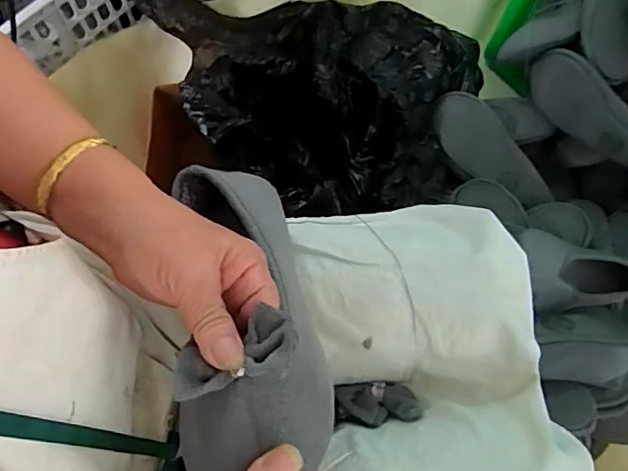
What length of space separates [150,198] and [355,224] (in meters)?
0.21

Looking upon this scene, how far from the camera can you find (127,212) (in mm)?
290

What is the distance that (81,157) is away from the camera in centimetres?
30.0

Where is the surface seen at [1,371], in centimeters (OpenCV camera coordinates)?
(-13.0, 5.7, 21.4)

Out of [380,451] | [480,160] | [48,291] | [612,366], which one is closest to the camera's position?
[48,291]

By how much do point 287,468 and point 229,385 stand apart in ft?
0.17

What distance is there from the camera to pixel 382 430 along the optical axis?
16.33 inches

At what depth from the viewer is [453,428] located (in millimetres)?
402

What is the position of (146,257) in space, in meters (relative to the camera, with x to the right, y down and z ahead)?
(-0.091, 0.012, 0.281)

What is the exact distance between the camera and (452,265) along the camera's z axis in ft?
1.38

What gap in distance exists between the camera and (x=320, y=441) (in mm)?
281

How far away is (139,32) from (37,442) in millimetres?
784

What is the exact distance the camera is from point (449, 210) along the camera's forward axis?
476 millimetres

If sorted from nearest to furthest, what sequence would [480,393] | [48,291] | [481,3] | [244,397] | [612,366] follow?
1. [48,291]
2. [244,397]
3. [480,393]
4. [612,366]
5. [481,3]

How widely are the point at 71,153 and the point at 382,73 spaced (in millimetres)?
573

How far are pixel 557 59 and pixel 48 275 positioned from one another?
744 mm

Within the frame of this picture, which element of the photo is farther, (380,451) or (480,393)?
(480,393)

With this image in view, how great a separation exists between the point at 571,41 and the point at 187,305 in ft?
2.48

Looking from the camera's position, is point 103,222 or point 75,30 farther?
point 75,30

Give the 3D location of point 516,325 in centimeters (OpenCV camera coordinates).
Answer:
(16.5, 7.4, 41.9)

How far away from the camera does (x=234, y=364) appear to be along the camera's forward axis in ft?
0.91

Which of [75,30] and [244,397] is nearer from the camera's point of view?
[244,397]

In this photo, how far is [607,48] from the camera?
74.6 cm
